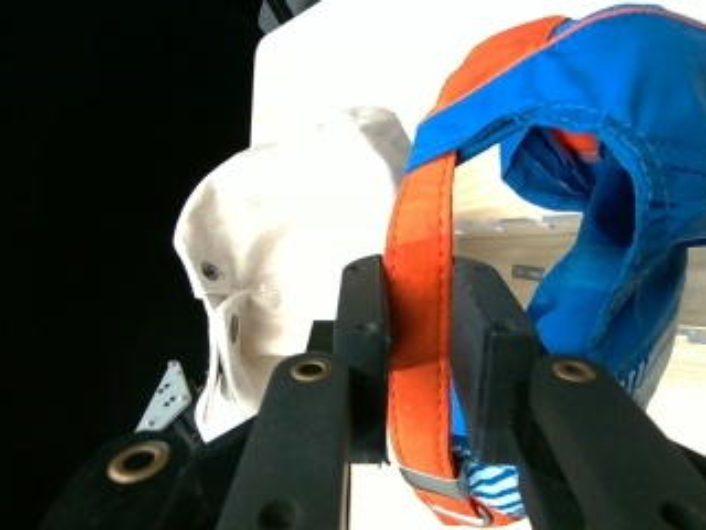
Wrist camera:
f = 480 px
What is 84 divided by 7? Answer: 12
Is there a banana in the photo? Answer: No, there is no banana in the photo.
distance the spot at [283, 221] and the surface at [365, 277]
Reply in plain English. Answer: The spot at [283, 221] and the surface at [365, 277] are 13.9 centimetres apart.
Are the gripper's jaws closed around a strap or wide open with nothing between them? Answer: The jaws are closed around a strap.
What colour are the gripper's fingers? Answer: Black
